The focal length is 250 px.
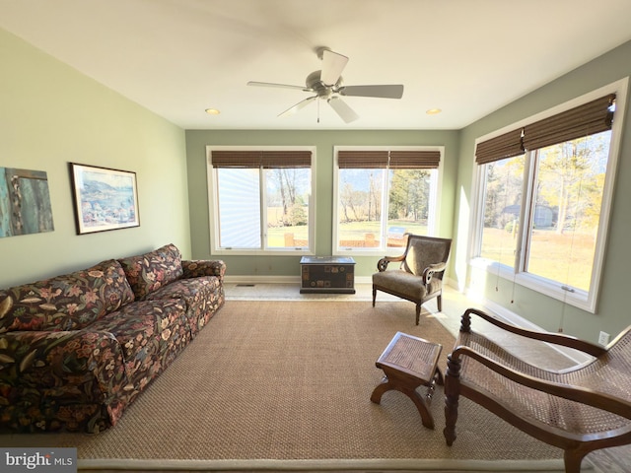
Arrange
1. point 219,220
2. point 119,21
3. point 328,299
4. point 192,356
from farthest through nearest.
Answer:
point 219,220 → point 328,299 → point 192,356 → point 119,21

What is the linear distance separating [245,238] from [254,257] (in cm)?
36

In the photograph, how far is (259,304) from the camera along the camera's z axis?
3.45 metres

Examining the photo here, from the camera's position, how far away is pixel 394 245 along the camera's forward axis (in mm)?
4367

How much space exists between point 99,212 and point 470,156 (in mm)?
4778

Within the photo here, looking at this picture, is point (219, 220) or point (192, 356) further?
point (219, 220)

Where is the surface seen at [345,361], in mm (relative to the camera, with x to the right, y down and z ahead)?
(265, 1097, 2217)

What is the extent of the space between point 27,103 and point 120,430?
7.89ft

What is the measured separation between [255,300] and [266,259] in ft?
3.08

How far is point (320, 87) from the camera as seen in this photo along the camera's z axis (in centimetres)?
206

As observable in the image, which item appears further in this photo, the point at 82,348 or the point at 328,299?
the point at 328,299

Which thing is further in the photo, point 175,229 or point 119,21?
point 175,229

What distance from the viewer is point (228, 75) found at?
92.9 inches

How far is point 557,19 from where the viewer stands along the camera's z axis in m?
1.62

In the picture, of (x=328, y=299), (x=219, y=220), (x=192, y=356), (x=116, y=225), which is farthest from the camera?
(x=219, y=220)

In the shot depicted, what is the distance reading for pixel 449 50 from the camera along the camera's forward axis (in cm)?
195

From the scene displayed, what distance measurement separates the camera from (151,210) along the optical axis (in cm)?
334

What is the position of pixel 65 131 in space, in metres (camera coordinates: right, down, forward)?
(-2.17, -0.91, 2.19)

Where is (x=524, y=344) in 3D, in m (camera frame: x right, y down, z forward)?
(2.08, 1.08, 2.51)

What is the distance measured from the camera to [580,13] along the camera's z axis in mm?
1577

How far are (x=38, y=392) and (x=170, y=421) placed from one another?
2.38ft

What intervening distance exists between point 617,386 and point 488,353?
1.86ft

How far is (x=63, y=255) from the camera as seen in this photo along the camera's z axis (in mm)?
2199
